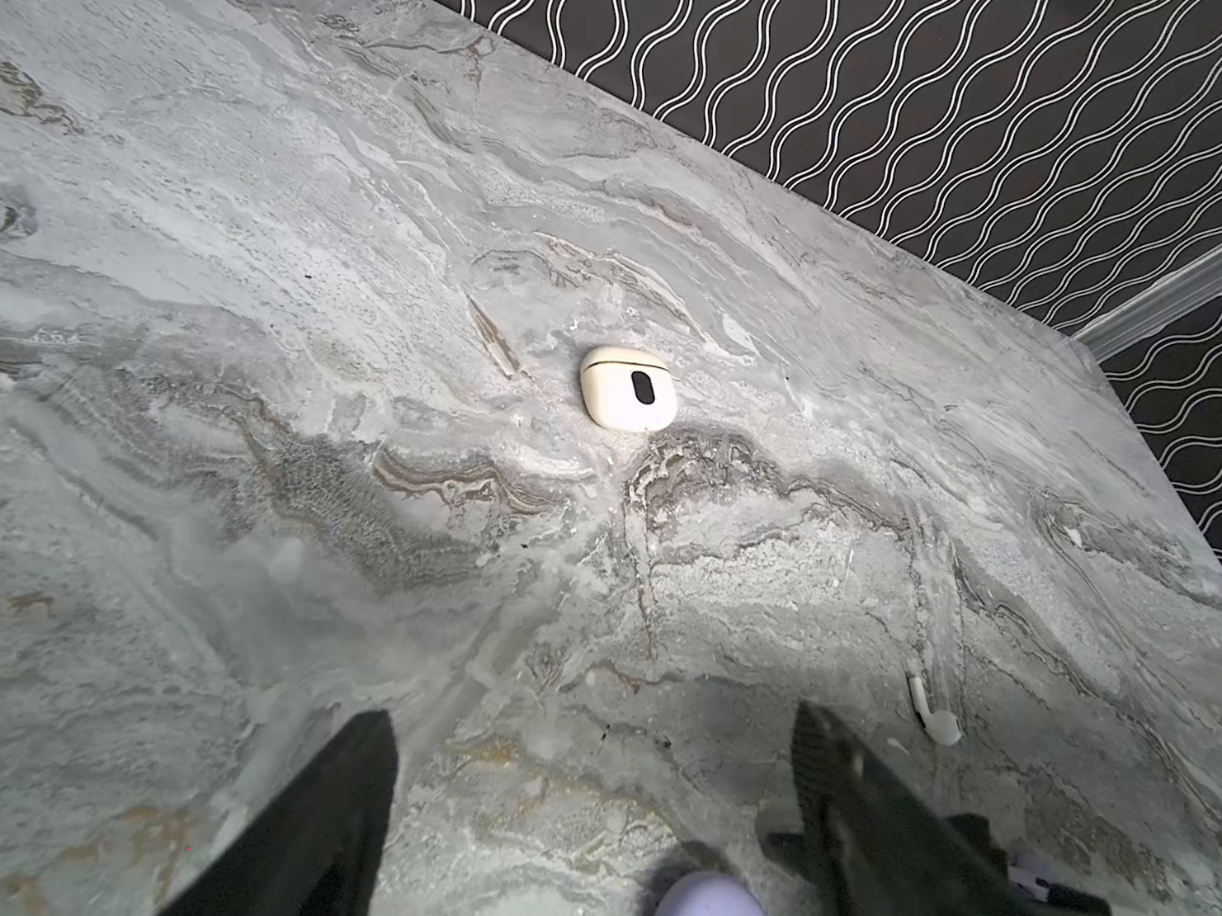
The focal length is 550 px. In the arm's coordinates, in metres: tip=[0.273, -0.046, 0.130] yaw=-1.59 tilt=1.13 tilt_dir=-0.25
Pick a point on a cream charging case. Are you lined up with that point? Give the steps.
Cream charging case: at (625, 381)
Where the gripper would land if lowered vertically: (433, 799)
Gap right in the image ≈ 0.066 m
Gap up in the image ≈ 0.171 m
Image right, in the arm's axes = (cos(yaw), sin(yaw)) = (cos(-1.59), sin(-1.59)) = (-0.019, -1.000)
Image up, in the arm's axes = (-sin(yaw), cos(yaw)) = (1.000, -0.019)
Move = gap right × image right + gap up × image up = 0.066 × (-0.019, -1.000) + 0.171 × (1.000, -0.019) = (0.170, -0.069) m
Goal = tip + move = (0.273, -0.046) + (0.170, -0.069) = (0.443, -0.115) m
Length of the move = √(0.170² + (-0.069)²) = 0.183 m
Lined up (within 0.02 m)? 0.183 ≥ 0.02, so no
